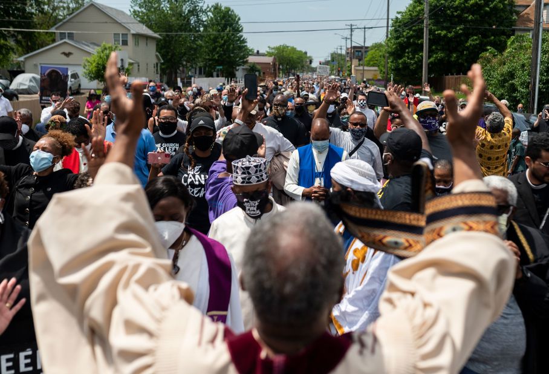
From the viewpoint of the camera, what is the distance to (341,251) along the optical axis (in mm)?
1598

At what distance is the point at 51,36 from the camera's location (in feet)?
252

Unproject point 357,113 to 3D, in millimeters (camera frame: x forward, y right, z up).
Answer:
(7914, 1120, 990)

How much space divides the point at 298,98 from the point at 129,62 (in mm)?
58367

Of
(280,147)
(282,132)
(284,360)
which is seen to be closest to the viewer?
(284,360)

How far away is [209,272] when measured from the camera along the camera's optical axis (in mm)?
3051

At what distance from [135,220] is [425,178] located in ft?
3.03

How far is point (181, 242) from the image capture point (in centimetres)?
309

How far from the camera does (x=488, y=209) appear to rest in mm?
1672

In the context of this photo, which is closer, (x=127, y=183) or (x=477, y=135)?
(x=127, y=183)

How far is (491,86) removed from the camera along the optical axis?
27.2m

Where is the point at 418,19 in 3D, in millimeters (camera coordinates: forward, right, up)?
(55844, 13656, 15957)

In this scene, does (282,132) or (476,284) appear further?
(282,132)

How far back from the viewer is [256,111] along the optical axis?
343 inches

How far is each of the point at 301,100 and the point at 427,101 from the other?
4.48 metres

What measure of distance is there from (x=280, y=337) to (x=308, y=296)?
0.49 ft

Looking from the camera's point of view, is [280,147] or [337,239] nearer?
[337,239]

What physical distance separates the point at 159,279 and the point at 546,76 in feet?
84.2

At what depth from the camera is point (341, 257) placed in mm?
1585

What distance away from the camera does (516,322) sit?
11.2 feet

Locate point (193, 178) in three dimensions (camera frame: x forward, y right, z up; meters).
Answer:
(5.63, -0.78, 0.08)

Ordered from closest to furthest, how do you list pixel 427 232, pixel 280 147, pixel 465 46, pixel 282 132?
pixel 427 232
pixel 280 147
pixel 282 132
pixel 465 46

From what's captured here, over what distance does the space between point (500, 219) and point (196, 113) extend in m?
5.16
